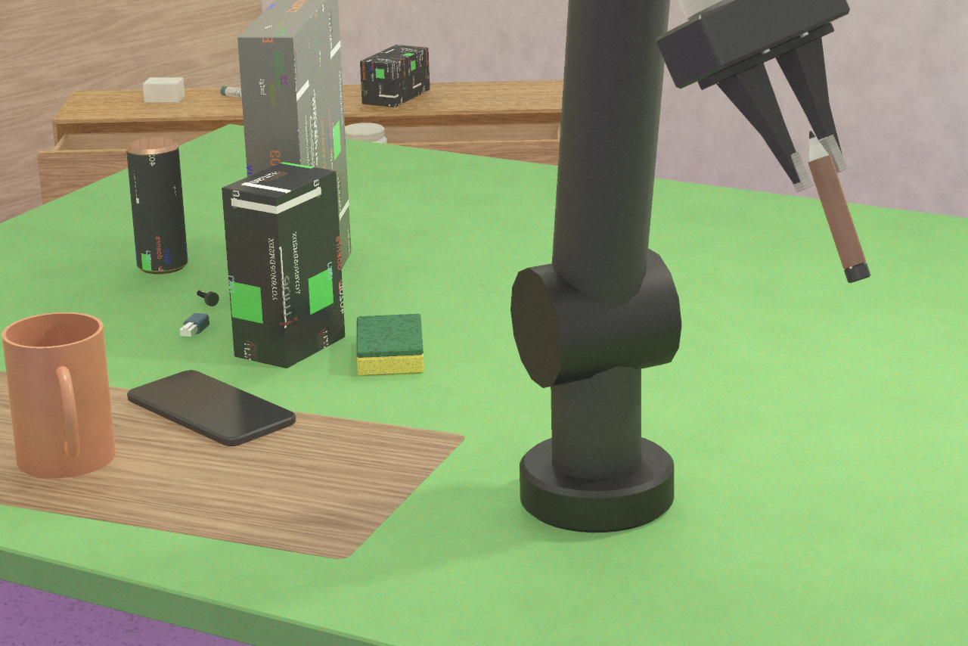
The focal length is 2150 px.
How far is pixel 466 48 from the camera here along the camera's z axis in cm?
508.3

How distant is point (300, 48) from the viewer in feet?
6.581

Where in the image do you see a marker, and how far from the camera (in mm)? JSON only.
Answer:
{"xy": [837, 212], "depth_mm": 1291}

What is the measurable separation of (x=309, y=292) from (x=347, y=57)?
350.3 centimetres

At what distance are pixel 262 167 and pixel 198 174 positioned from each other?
55.1 cm

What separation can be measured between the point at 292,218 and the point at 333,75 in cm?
27.1

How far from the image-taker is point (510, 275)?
7.184 feet

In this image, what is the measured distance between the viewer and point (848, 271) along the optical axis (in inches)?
50.89

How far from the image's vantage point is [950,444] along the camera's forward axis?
5.813ft

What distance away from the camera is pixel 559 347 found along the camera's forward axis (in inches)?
62.31

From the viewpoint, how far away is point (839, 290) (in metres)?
2.123

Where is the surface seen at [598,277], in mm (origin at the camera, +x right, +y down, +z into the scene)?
(84, -34, 1579)

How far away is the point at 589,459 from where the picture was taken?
164.1 centimetres

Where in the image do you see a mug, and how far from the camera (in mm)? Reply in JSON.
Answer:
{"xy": [59, 394], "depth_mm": 1733}

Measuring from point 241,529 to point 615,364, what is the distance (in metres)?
0.317

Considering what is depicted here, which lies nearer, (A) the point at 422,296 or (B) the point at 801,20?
(B) the point at 801,20

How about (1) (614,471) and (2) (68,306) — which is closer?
(1) (614,471)

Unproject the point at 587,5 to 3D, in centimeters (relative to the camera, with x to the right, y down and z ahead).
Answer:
(7.1, -21.9, 148.3)

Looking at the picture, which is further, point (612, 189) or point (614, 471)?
point (614, 471)
